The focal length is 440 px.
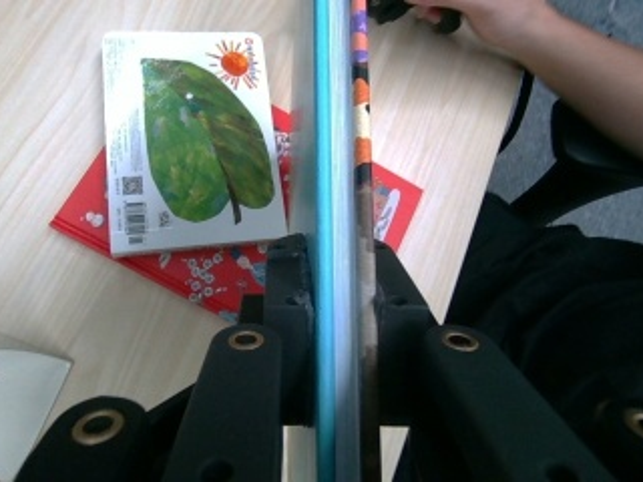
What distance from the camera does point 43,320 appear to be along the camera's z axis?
298 mm

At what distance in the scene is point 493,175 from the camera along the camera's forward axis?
4.013 ft

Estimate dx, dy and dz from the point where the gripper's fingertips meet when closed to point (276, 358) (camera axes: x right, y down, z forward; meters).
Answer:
(-0.008, 0.011, -0.045)

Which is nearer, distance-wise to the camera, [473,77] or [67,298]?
[67,298]

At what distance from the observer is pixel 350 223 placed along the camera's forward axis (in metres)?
0.084

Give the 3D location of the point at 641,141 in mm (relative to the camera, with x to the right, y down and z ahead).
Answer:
(304, -95, 437)

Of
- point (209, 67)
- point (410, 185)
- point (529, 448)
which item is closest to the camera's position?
point (529, 448)

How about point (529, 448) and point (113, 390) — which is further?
point (113, 390)

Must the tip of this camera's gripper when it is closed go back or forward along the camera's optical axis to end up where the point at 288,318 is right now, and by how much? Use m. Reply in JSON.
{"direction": "back", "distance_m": 0.035}

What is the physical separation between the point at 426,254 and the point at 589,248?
226 mm

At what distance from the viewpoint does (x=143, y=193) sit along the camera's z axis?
30.9cm

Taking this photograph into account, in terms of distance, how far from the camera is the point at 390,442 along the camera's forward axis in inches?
13.69

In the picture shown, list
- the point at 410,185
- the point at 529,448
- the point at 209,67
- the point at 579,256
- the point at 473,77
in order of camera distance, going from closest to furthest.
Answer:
1. the point at 529,448
2. the point at 209,67
3. the point at 410,185
4. the point at 473,77
5. the point at 579,256

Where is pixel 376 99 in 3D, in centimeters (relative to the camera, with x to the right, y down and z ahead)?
(5.0, -13.0, 40.6)

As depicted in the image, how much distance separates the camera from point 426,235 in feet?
1.287

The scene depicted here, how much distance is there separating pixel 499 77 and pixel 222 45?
274mm

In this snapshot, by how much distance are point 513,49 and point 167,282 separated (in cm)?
35.9

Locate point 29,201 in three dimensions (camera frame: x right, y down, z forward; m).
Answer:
(-0.220, -0.030, 0.311)

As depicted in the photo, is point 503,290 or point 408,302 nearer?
point 408,302

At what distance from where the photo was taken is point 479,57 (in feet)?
1.462

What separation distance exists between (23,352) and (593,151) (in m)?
0.546

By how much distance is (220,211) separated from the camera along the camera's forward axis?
322mm

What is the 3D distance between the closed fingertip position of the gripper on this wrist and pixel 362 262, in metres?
0.033

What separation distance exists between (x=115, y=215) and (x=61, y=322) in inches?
3.45

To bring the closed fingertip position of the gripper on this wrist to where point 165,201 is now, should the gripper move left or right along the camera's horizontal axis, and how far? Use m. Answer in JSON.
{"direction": "left", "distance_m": 0.115}

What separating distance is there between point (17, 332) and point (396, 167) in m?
0.329

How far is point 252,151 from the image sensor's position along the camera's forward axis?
1.110 feet
